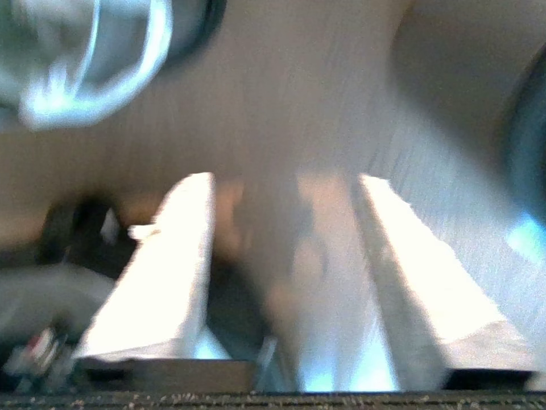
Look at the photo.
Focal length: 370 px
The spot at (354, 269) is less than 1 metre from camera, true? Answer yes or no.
yes
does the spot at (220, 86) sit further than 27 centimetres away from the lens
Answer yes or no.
yes
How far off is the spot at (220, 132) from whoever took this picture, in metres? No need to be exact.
0.56 metres
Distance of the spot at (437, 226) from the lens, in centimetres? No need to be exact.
61 centimetres
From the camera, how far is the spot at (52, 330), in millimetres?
439 millimetres
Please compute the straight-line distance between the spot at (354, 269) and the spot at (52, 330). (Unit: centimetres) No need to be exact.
48 centimetres
